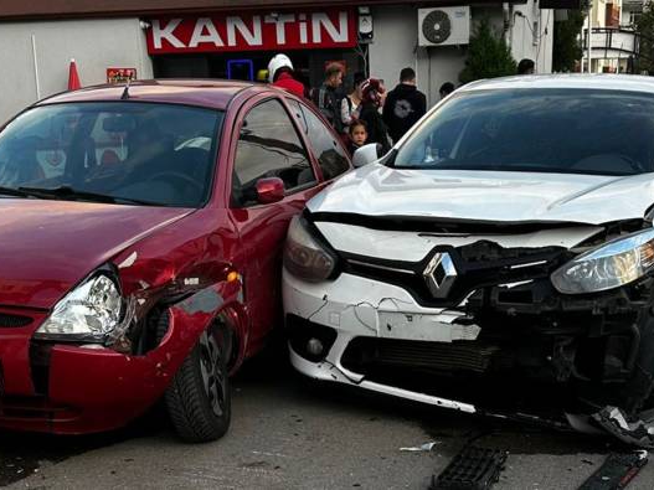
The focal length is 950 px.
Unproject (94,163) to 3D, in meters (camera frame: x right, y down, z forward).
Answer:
(-1.19, -0.42, 4.89)

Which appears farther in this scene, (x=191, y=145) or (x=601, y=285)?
(x=191, y=145)

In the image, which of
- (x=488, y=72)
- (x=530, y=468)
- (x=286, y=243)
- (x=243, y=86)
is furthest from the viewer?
(x=488, y=72)

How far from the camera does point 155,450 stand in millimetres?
4135

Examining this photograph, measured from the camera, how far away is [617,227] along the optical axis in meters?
4.11

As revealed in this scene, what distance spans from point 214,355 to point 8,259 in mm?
983

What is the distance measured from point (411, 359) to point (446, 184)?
1.03 metres

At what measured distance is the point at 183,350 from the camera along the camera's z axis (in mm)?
3877

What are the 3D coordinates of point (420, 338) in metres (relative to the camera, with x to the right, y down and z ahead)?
(0.41, 0.41, 4.12)

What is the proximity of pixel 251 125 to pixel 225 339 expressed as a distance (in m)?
1.40

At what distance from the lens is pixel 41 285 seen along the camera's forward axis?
12.0 feet

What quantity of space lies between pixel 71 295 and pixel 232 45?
14.2 metres

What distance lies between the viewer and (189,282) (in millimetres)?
4122

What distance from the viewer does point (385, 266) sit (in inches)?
167

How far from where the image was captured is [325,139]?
634 cm

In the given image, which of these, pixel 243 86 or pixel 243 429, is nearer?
pixel 243 429

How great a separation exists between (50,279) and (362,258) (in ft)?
4.53

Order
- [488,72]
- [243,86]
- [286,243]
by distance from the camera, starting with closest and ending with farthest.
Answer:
[286,243], [243,86], [488,72]

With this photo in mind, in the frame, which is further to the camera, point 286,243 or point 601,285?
point 286,243

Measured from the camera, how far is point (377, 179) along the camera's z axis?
515cm

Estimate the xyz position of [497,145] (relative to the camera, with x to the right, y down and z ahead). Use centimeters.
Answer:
(98, -57, 541)

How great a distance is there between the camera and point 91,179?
15.7ft

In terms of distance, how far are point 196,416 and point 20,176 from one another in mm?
1694
